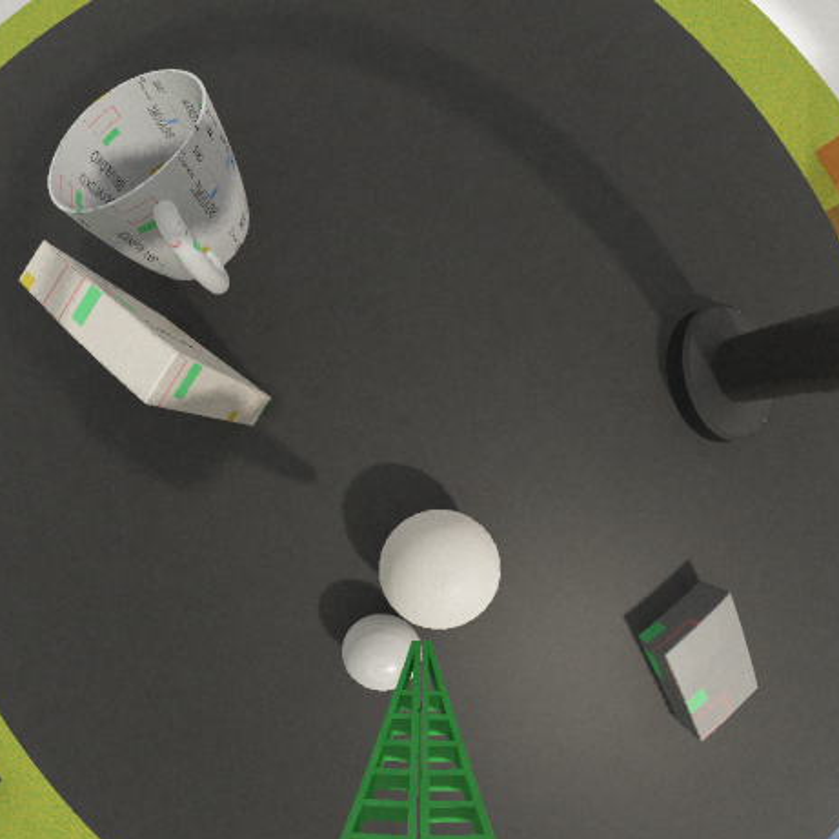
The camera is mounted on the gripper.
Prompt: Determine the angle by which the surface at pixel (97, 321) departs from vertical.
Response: 90 degrees.

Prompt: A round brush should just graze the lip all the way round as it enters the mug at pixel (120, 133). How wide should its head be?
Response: 7.8 cm.

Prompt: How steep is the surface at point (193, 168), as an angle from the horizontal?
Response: 90 degrees.

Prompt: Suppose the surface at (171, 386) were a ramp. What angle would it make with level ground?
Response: 90 degrees.

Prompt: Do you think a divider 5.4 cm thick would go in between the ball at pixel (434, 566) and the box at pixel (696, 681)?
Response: Yes.

